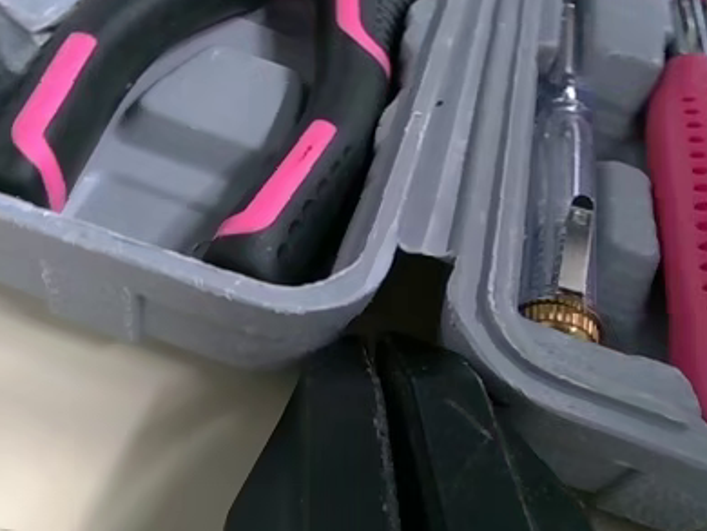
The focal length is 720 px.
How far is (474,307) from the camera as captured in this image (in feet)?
0.278

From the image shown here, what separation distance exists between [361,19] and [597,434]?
0.082m

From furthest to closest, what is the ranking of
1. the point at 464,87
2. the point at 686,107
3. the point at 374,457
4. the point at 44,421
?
1. the point at 686,107
2. the point at 464,87
3. the point at 44,421
4. the point at 374,457

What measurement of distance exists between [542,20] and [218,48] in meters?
0.067

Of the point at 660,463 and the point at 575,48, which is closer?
the point at 660,463

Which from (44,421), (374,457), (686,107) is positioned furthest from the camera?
(686,107)

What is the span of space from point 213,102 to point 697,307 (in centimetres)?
8.1

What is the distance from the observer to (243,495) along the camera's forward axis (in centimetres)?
6.7

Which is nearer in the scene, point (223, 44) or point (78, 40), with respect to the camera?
point (78, 40)

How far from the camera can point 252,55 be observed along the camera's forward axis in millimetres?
137

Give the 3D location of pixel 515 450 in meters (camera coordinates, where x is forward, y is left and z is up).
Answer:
(0.072, -0.016, -0.019)

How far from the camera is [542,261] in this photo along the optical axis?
10.3cm

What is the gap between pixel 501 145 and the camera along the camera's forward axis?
0.356ft

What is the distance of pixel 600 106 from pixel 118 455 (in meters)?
0.116

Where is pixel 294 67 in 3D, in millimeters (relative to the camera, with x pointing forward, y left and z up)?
(136, 11, 37)

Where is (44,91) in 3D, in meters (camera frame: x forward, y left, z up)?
(0.095, 0.042, 0.023)

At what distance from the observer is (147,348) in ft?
0.331

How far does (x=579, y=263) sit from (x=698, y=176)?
0.038 meters

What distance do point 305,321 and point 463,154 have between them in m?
0.042

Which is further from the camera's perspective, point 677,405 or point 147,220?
point 147,220

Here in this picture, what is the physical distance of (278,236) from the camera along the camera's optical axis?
3.49 inches

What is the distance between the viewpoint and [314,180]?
0.316ft

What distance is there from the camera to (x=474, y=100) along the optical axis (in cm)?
11.7
